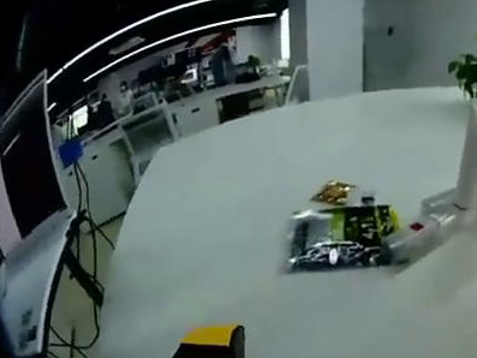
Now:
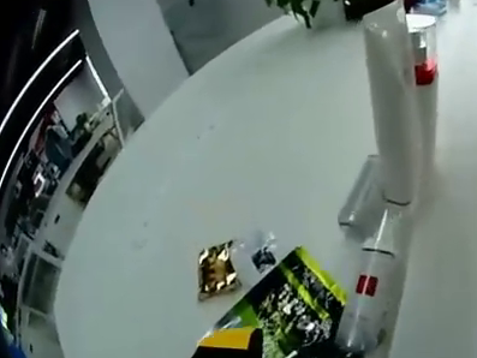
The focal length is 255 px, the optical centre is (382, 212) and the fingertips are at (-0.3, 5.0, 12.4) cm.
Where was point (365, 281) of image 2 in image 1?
[416, 225]
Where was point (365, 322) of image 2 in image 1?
[403, 246]
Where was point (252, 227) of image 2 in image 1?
[368, 186]
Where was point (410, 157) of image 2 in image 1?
[474, 182]
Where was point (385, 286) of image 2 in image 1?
[425, 235]
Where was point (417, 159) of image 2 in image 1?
out of view
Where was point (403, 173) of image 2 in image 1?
[466, 188]
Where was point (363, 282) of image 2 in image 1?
[415, 225]
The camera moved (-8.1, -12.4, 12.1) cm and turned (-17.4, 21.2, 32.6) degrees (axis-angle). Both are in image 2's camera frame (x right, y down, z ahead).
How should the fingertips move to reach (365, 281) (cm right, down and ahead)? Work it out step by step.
Match in image 1: (416, 225)
Lens distortion: small
With the camera's turn undone = (416, 225) rotated by (17.4, -21.2, -32.6) degrees = (303, 155)
Shift in y = 155 − 281 = -126 px
Pixels from centre = 155 − 212 = -57 px
Depth = (focal length × move down − pixels from centre × move ahead) ÷ shift = (255 × (-12.4) − (-57) × 12.1) ÷ (-126) = (-3162 − (-689.7)) ÷ (-126) = -2472.3 ÷ (-126) = 19.6 cm
Right of the camera = (x − centre x) × depth ÷ focal length = (365 − 382) × 19.6 ÷ 255 = -1.3 cm
Down from the camera = (y − centre y) × depth ÷ focal length = (281 − 212) × 19.6 ÷ 255 = 5.3 cm
Offset = (right, down, depth) − fingertips = (-1.3, 5.3, 19.6) − (-0.3, 5.0, 12.4) = (-1.0, 0.3, 7.2) cm
If I closed now, would that point be between the fingertips? no
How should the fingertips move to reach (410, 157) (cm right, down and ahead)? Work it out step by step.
Match in image 1: (474, 182)
Lens distortion: small
With the camera's turn undone = (474, 182) rotated by (17.4, -21.2, -32.6) degrees = (330, 82)
Shift in x = 330 − 410 = -80 px
Pixels from centre = 330 − 382 = -52 px
Depth = (focal length × move right − pixels from centre × move ahead) ÷ shift = (255 × (-8.1) − (-52) × 12.1) ÷ (-80) = (-2065.5 − (-629.2)) ÷ (-80) = -1436.3 ÷ (-80) = 18.0 cm
Right of the camera = (x − centre x) × depth ÷ focal length = (410 − 382) × 18.0 ÷ 255 = 2.0 cm
Down from the camera = (y − centre y) × depth ÷ focal length = (157 − 212) × 18.0 ÷ 255 = -3.9 cm
Offset = (right, down, depth) − fingertips = (2.0, -3.9, 18.0) − (-0.3, 5.0, 12.4) = (2.3, -8.9, 5.6) cm
If I closed now, would that point be between the fingertips? no
